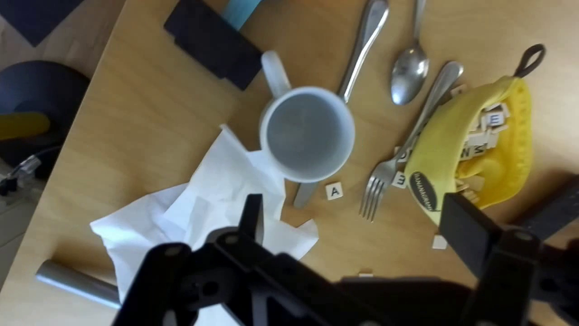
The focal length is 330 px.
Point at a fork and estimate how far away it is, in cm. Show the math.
Pixel: (382, 175)
Edge pixels: (361, 215), (453, 61)
Apparent span = sqrt((453 - 361)^2 + (215 - 61)^2) = 179 px
Actual span ≈ 21.1 cm
Distance = focal length * actual span / apparent span = 330 * 21.1 / 179 = 38.9 cm
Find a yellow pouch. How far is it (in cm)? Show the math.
Pixel: (433, 169)
Edge pixels: (454, 98), (493, 203)
Apparent span = sqrt((493 - 454)^2 + (203 - 98)^2) = 112 px
Actual span ≈ 13.5 cm
Distance = focal length * actual span / apparent span = 330 * 13.5 / 112 = 39.8 cm
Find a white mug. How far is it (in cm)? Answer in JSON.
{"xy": [306, 123], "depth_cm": 33.5}
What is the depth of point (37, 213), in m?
0.36
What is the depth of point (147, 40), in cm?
34.0
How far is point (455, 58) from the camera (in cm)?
39.0
